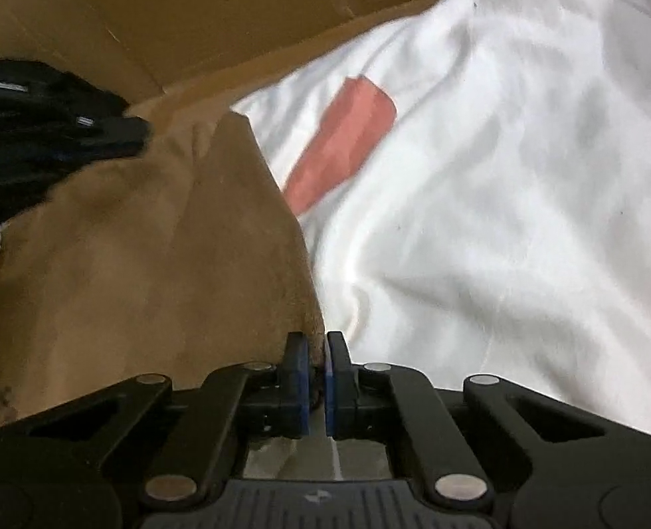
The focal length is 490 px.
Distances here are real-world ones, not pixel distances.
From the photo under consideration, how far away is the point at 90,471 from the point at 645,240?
6.56 inches

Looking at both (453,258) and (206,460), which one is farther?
(453,258)

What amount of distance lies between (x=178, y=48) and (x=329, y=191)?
10.04 inches

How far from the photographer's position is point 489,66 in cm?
20.1

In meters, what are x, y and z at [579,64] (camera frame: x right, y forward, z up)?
(0.108, 0.177, 0.082)

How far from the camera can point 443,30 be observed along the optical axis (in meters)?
0.23

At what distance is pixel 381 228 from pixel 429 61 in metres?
0.09

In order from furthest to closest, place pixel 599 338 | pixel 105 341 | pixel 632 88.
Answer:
pixel 105 341, pixel 632 88, pixel 599 338

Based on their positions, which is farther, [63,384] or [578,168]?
[63,384]

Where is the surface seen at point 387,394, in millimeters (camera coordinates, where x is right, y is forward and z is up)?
(13, 100, -27)

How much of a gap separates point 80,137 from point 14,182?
0.141 feet

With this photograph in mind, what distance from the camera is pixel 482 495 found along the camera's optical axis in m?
0.06

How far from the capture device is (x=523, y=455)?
0.06 metres

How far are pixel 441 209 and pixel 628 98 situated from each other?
0.09m

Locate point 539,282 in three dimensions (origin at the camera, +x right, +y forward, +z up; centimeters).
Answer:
(7.2, 15.6, -0.7)

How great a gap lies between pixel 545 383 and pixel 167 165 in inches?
9.72

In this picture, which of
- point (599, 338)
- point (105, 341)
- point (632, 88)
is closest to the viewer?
point (599, 338)

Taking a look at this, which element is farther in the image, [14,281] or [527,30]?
[14,281]

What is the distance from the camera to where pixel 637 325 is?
0.436 ft

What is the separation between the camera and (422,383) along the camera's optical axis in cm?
9.6

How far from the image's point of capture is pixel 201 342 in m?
0.20

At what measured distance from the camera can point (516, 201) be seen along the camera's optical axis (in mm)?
174

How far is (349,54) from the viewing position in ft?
0.86
